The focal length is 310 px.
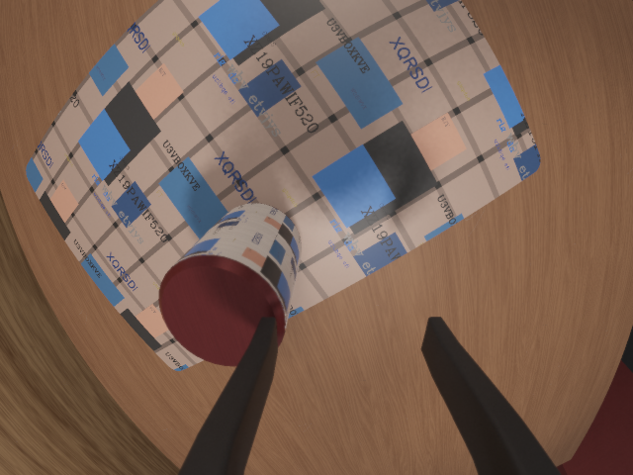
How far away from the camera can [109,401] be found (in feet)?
1.69

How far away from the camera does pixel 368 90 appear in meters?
0.21

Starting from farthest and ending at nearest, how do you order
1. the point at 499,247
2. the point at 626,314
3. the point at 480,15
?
the point at 626,314 → the point at 499,247 → the point at 480,15

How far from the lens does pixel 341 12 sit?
191mm

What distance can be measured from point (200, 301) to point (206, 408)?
28.0 centimetres

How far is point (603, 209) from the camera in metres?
0.23

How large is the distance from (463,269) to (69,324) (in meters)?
0.47

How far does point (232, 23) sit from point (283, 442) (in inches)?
18.76

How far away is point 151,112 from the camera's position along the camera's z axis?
0.729 feet

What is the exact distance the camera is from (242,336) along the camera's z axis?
0.524ft

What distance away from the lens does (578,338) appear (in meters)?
0.29

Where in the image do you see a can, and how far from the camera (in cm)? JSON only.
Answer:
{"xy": [232, 283], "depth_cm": 14.8}

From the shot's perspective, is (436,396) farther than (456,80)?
Yes

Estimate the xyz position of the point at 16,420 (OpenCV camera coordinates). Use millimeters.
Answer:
(-500, 304, 283)

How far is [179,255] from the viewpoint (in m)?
0.27

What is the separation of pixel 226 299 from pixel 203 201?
0.409 feet

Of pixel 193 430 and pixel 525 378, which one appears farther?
pixel 193 430

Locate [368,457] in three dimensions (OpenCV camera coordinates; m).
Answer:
(0.075, 0.320, 0.374)
